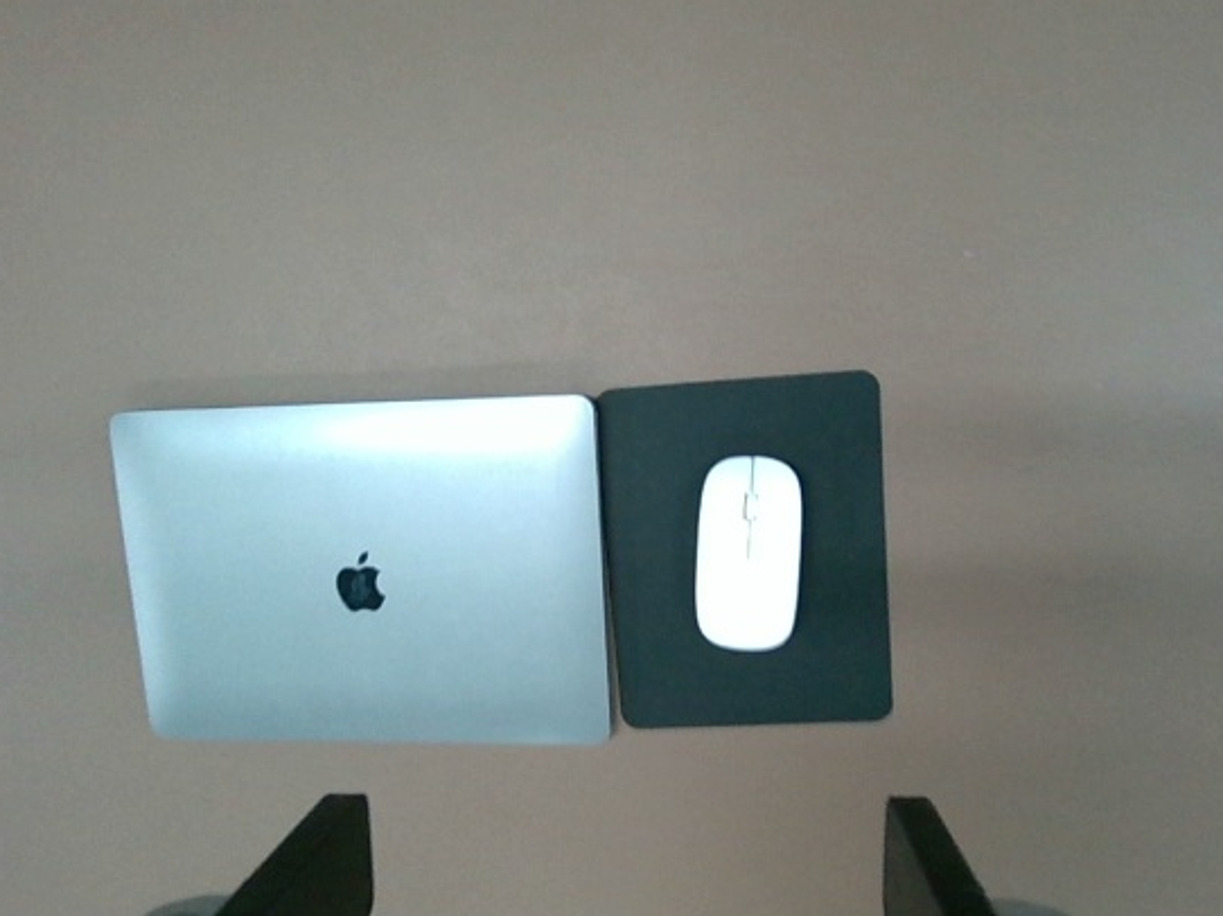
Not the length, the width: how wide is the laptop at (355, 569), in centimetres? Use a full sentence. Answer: Width-wise, the laptop at (355, 569) comes in at 21.0 centimetres.
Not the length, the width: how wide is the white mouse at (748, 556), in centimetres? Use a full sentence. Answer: Width-wise, the white mouse at (748, 556) comes in at 5.7 centimetres.
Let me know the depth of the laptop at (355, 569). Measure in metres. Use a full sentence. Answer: The estimated depth of the laptop at (355, 569) from the camera is 0.529 metres.
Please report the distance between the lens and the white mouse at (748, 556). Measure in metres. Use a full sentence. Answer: The white mouse at (748, 556) is at a depth of 0.496 metres.
